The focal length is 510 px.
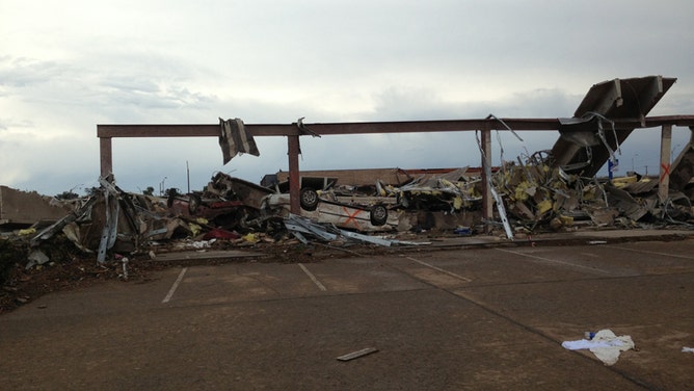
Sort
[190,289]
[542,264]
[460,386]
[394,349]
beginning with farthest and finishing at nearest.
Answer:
[542,264] → [190,289] → [394,349] → [460,386]

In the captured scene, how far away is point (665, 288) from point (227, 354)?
631 cm

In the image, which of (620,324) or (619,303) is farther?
(619,303)

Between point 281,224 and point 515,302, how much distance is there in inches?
379

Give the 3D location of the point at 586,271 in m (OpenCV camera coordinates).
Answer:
(4.27, 1.36, 9.02)

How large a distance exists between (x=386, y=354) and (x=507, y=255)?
7.57 meters

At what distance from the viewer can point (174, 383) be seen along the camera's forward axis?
164 inches

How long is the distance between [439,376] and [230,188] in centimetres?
1430

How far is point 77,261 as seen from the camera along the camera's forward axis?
10.5 m

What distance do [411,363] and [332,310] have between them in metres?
2.32

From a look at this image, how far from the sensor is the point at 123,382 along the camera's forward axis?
4234 millimetres

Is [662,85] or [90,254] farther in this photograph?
[662,85]

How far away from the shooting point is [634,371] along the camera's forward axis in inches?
163

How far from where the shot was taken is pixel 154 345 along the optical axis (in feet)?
17.2

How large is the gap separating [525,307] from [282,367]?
351cm

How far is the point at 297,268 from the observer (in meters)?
10.5

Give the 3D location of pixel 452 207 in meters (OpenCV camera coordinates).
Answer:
(3.63, 0.41, 17.45)

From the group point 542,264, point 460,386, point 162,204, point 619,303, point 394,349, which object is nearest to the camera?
point 460,386

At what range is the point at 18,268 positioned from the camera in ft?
31.5

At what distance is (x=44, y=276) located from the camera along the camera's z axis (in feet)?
30.9

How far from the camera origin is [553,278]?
8.52 m

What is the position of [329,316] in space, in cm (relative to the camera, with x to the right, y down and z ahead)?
(-21, 151, 633)

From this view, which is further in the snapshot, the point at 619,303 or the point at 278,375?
the point at 619,303
